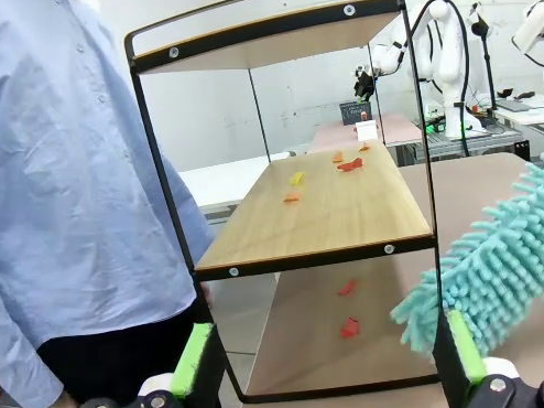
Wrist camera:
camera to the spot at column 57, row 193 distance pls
The spot at column 57, row 193 lies at roughly 417 mm from the camera.
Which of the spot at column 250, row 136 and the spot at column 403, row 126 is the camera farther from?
Checking the spot at column 250, row 136 against the spot at column 403, row 126, the farther from the camera turns out to be the spot at column 250, row 136.
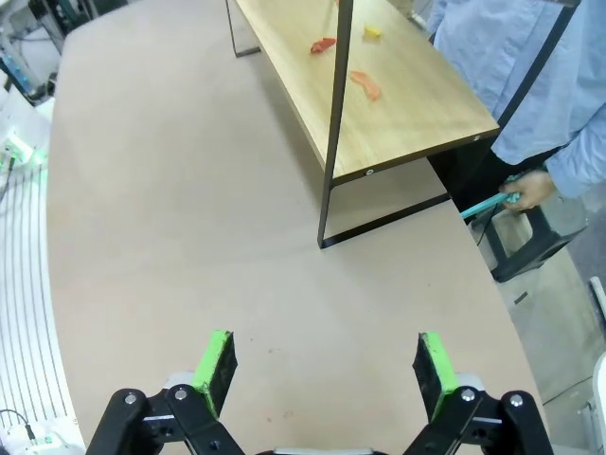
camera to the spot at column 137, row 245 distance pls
The spot at column 137, row 245 lies at roughly 469 mm from the camera.
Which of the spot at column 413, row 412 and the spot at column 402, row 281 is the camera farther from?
Checking the spot at column 413, row 412 against the spot at column 402, row 281, the farther from the camera turns out to be the spot at column 402, row 281.
